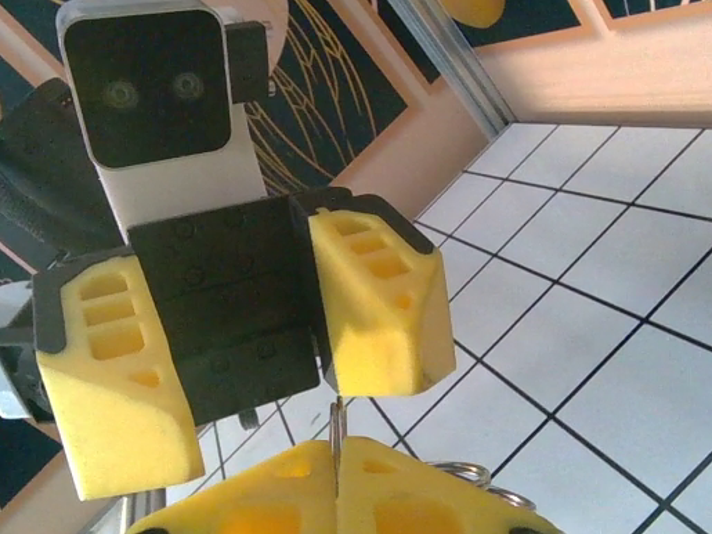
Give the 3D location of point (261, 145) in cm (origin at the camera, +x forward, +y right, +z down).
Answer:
(74.9, -13.0, -16.7)

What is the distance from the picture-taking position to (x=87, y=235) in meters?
0.220

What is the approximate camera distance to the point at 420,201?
2.743 ft

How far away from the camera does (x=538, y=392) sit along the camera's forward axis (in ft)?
1.430

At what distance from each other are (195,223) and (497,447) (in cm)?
33.9

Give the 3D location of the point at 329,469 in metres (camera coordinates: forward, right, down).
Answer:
(0.078, -0.004, 0.029)

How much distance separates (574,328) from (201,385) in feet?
1.195

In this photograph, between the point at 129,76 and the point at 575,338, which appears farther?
the point at 575,338

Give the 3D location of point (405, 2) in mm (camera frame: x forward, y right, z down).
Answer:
(744, 67, -359)

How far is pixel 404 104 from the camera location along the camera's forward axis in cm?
79.8

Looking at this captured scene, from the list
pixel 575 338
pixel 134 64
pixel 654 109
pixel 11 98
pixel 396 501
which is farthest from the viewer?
pixel 11 98

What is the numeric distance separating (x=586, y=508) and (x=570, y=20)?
479 mm

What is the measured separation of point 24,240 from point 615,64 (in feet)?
1.896

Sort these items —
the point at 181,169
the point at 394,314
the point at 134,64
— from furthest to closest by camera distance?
1. the point at 181,169
2. the point at 134,64
3. the point at 394,314

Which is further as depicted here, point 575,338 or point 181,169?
point 575,338

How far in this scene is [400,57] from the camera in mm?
778

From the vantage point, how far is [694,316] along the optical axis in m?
0.393

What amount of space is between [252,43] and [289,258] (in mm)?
67

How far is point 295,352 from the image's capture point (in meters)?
0.185

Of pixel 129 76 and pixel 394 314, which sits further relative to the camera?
pixel 129 76

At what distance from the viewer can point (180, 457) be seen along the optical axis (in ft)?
0.322

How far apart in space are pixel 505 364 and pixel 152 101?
1.308 ft

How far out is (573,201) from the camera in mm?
575
